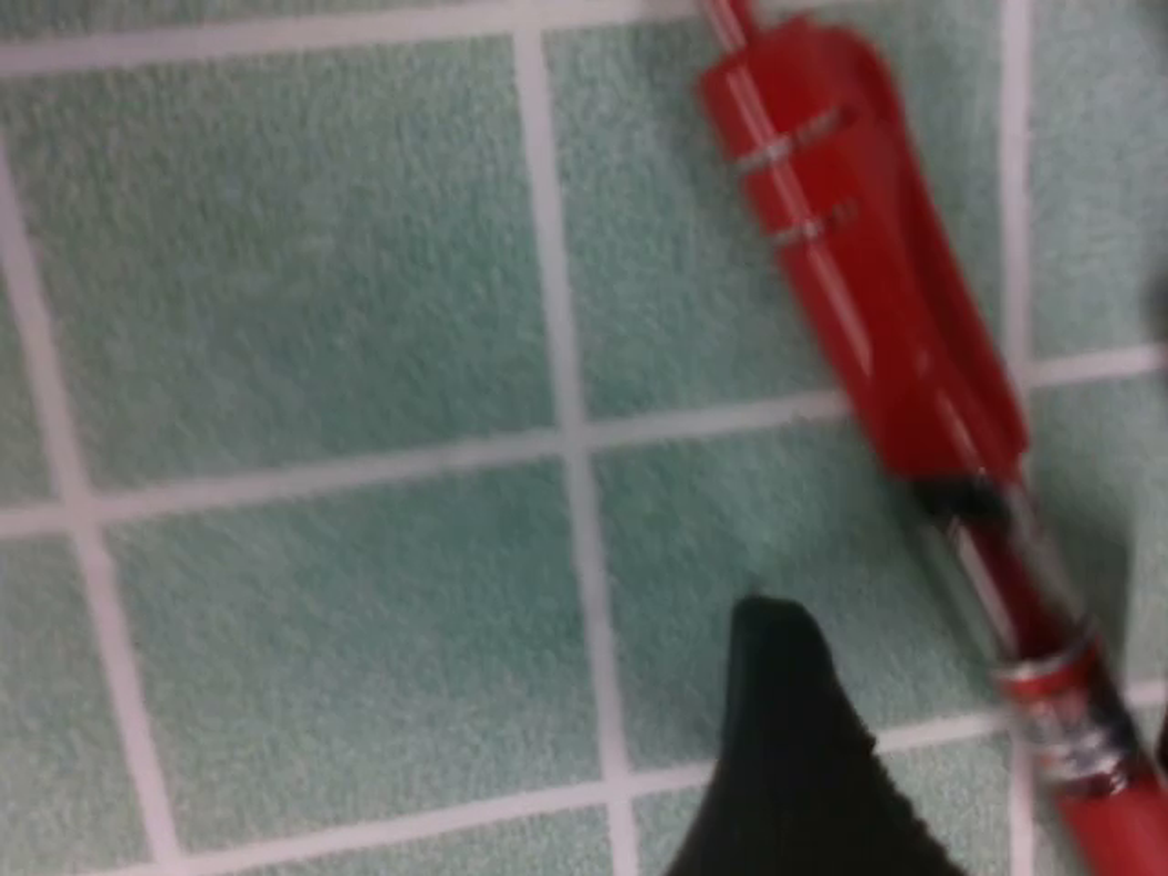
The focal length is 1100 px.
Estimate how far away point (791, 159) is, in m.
0.096
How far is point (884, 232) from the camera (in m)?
0.097
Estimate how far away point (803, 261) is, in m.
0.100
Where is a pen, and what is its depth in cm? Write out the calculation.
Position in the image: (876, 309)
Endpoints: (883, 461), (1017, 400)
Size in the image = √((1017 - 883)² + (461 - 400)²) = 147 px
Actual size ≈ 1.3 cm
Distance from the camera = focal length · actual size / size in the image = 1100 · 1.3 / 147 = 9.7 cm
